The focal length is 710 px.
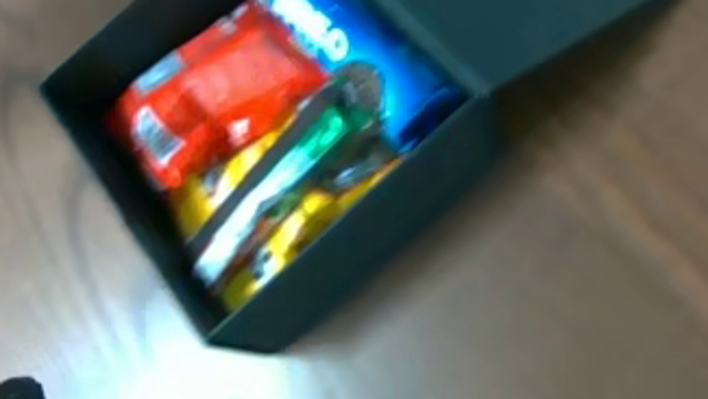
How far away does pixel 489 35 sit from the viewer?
352 millimetres

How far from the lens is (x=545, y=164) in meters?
0.399

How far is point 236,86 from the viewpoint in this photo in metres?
0.410

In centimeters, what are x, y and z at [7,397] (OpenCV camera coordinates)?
(-4.4, 2.5, 9.3)

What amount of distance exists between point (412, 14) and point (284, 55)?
0.293 ft

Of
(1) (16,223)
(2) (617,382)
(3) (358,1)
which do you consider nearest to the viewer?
(2) (617,382)

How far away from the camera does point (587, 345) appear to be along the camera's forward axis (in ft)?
1.204

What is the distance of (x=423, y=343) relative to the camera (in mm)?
392

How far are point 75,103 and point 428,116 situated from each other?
227 mm

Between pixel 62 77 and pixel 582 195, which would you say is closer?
pixel 582 195

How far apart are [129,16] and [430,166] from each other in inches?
8.00

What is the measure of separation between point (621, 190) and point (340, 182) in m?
0.154

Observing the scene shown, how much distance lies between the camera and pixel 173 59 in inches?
17.28

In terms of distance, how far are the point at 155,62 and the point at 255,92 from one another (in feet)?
0.286

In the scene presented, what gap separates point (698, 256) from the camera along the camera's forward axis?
0.362 meters

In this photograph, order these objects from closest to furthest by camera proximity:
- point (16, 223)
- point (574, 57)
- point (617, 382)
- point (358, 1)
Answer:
1. point (617, 382)
2. point (358, 1)
3. point (574, 57)
4. point (16, 223)

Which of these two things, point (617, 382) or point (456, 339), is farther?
point (456, 339)

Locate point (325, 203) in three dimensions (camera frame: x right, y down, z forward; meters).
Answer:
(-0.014, 0.002, 0.370)

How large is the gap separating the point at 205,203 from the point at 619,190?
0.769ft

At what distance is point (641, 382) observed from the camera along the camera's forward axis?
35.4 cm

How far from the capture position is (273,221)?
1.205 feet

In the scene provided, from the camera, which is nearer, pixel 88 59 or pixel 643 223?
pixel 643 223

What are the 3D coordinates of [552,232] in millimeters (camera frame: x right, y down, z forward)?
(110, 18, 388)
